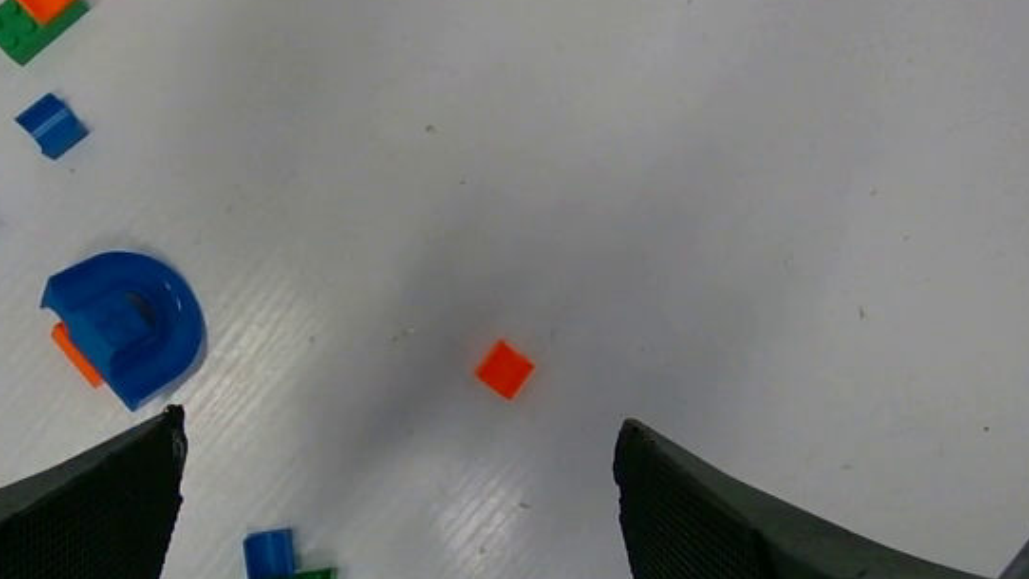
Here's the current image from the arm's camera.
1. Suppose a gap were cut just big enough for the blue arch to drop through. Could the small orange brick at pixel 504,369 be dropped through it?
Yes
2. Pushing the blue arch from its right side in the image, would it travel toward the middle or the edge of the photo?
The edge
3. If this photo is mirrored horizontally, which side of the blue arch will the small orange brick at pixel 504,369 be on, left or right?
Left
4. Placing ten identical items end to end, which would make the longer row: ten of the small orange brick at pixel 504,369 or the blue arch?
The blue arch
